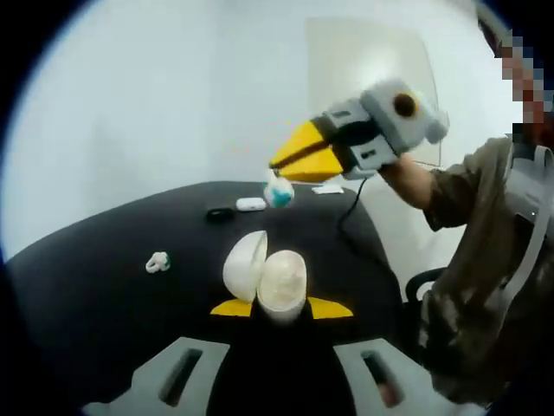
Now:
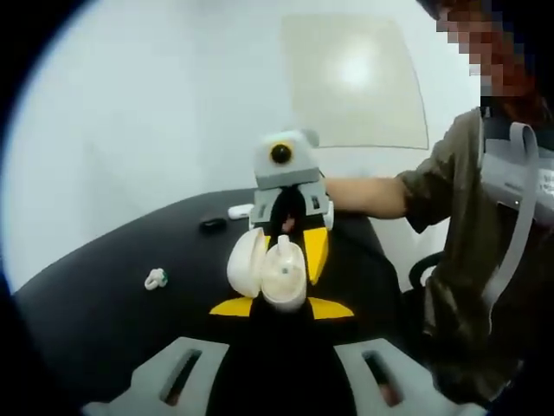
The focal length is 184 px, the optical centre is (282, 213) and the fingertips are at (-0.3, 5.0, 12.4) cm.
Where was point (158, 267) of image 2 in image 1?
[161, 250]
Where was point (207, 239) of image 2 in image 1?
[213, 227]
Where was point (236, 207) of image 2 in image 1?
[245, 199]
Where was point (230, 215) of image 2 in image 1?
[238, 206]
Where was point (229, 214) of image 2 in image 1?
[237, 205]
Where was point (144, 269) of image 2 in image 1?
[147, 251]
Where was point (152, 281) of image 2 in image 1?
[154, 264]
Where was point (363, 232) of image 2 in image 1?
[367, 237]
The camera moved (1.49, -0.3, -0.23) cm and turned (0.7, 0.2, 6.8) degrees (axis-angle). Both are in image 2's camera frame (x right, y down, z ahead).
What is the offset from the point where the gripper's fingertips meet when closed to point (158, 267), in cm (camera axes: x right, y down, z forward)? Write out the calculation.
Match in image 1: (161, 250)
Lens distortion: too large to triangulate
Estimated depth ≈ 18.6 cm
Right of the camera ≈ -15.7 cm
Down from the camera ≈ 6.8 cm
From the fingertips = (right, down, depth) - fingertips = (-15.7, 6.8, 18.6) - (-0.3, 5.0, 12.4) = (-15.4, 1.8, 6.2) cm
Between the fingers? no
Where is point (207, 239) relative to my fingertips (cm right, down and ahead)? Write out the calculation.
Match in image 1: (213, 227)
Lens distortion: small
With the camera's turn undone = (213, 227) rotated by (-0.7, -0.2, -6.8) degrees = (214, 237)
Shift in x = 214 - 207 = 7 px, too small to triangulate
Estimated depth ≈ 26.3 cm
Right of the camera ≈ -11.6 cm
Down from the camera ≈ 4.0 cm
From the fingertips = (right, down, depth) - fingertips = (-11.6, 4.0, 26.3) - (-0.3, 5.0, 12.4) = (-11.3, -1.0, 13.9) cm
Between the fingers? no
